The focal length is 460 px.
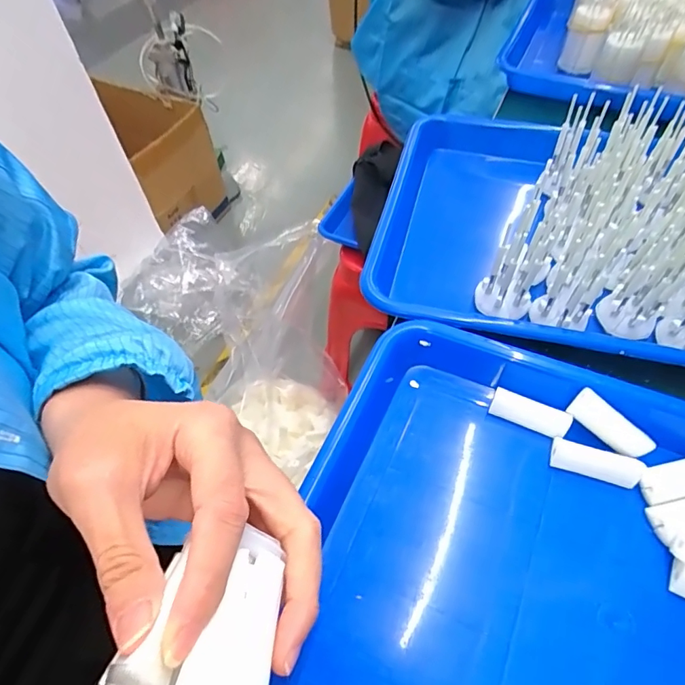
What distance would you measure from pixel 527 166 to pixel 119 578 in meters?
0.452

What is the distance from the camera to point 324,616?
0.712 feet

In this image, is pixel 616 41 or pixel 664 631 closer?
pixel 664 631

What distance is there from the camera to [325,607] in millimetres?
219

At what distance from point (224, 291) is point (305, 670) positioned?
45.22 inches

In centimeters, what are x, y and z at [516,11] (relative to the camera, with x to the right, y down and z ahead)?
(28.4, -53.0, 78.3)

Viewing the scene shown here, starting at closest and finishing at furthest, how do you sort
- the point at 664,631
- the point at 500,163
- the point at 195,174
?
the point at 664,631 < the point at 500,163 < the point at 195,174

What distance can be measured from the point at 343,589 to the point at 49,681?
0.503 ft

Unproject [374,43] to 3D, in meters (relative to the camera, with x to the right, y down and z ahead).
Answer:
(0.063, -0.549, 0.906)

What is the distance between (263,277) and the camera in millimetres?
1255

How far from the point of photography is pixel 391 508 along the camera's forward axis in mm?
247

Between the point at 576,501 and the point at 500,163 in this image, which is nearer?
the point at 576,501

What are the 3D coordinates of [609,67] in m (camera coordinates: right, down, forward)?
(0.280, -0.283, 0.495)

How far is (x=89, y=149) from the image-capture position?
1.103 meters

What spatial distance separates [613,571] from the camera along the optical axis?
0.220 m

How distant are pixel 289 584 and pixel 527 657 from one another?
0.428 feet

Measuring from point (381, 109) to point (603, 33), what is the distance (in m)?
0.579

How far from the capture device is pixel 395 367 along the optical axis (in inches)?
11.81

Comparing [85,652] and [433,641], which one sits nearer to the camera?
[433,641]

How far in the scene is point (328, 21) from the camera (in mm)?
2392

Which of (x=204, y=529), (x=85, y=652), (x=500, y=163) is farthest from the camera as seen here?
(x=500, y=163)

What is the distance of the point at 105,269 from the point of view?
0.370 metres

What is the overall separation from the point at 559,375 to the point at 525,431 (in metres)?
0.040
